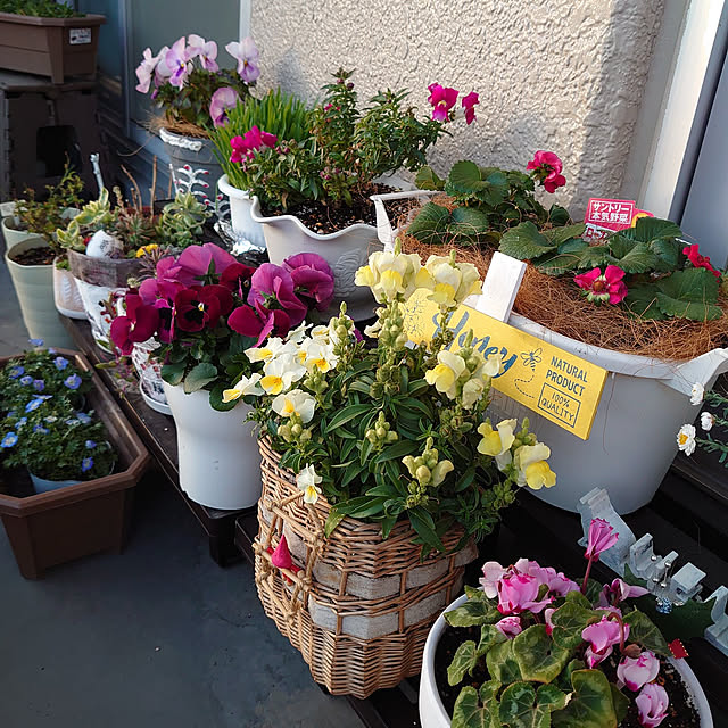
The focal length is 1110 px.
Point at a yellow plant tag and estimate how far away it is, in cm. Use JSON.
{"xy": [522, 364], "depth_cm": 99.7}
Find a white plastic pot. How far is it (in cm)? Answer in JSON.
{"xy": [215, 452], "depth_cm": 120.7}
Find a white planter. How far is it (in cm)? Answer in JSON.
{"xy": [331, 250], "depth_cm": 133.5}
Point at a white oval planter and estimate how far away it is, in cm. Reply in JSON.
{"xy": [444, 721], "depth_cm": 86.4}
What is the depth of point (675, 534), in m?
1.081
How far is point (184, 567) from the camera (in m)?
1.451
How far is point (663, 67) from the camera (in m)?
1.173
